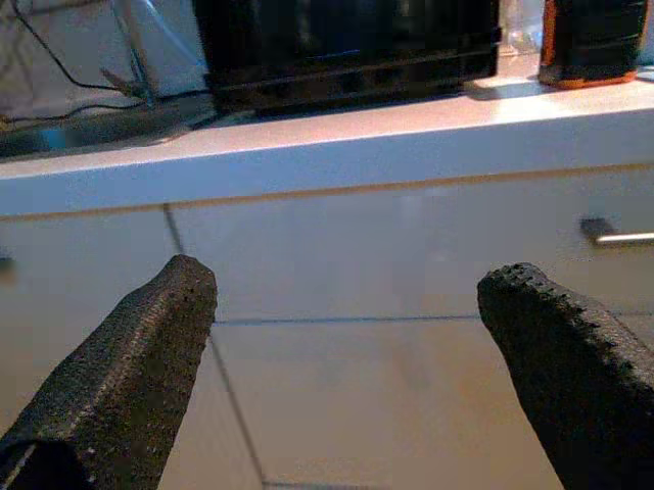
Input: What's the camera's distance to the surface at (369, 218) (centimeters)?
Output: Somewhere near 33.1 cm.
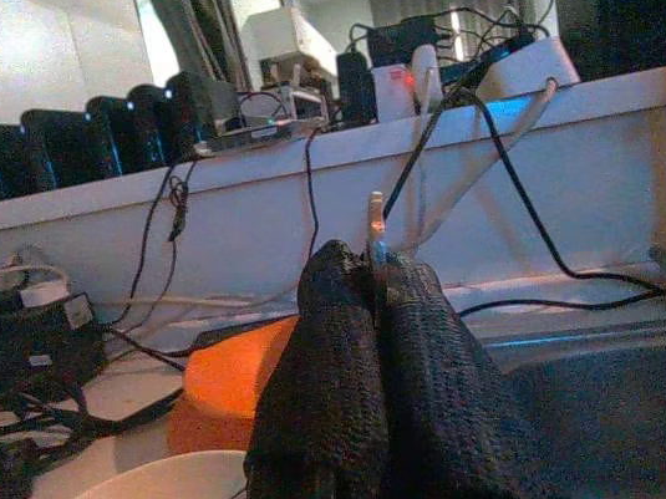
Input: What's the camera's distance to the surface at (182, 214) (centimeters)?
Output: Somewhere near 53.1 cm.
